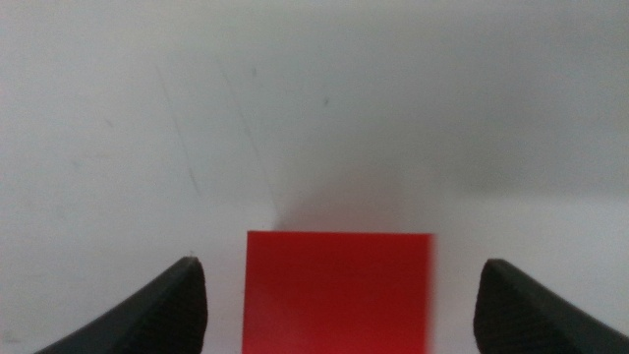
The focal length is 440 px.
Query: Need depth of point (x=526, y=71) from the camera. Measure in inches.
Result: 6.9 inches
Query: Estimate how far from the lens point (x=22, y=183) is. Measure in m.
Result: 0.170 metres
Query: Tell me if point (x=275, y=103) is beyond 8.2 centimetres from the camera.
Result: yes
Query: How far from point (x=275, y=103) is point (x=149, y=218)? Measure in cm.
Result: 6.5 centimetres
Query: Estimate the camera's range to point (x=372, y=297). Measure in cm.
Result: 12.2 centimetres
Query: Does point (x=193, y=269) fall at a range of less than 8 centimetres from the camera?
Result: no
